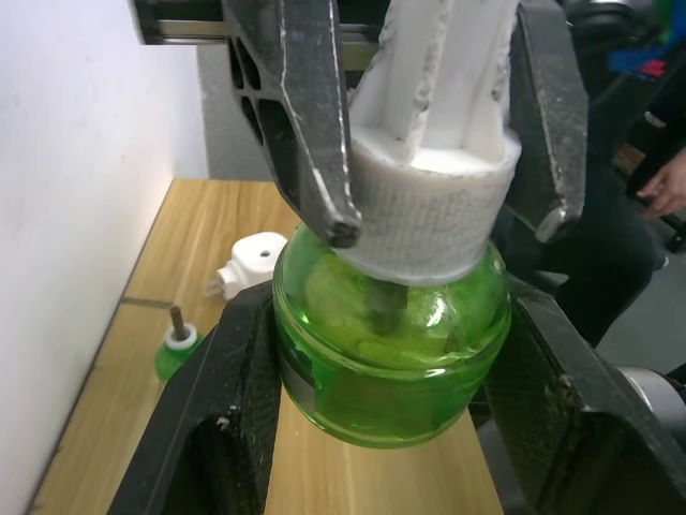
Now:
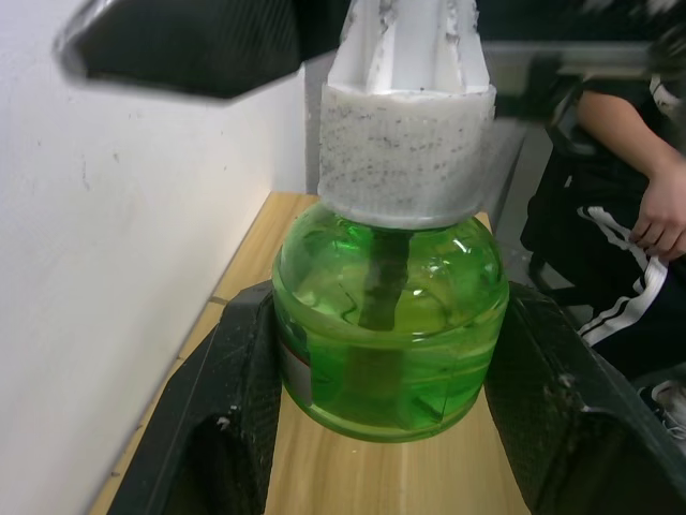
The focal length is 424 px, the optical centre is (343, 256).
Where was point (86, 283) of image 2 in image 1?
out of view
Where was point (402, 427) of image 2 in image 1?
on the gripper
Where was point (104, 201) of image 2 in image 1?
out of view
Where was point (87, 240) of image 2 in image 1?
out of view
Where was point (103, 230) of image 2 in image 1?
out of view
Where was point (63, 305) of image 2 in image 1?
out of view
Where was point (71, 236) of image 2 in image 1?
out of view
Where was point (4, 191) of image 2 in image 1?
out of view
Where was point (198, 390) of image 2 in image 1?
on the gripper
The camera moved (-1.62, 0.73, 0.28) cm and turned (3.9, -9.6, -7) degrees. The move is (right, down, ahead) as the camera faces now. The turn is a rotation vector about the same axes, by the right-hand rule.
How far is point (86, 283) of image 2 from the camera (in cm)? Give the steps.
In image 1: out of view, so can't triangulate
Depth ≈ 29.0 cm
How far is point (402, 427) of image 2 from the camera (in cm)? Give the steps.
In image 1: it moves with the camera, so can't triangulate
Depth ≈ 7.5 cm
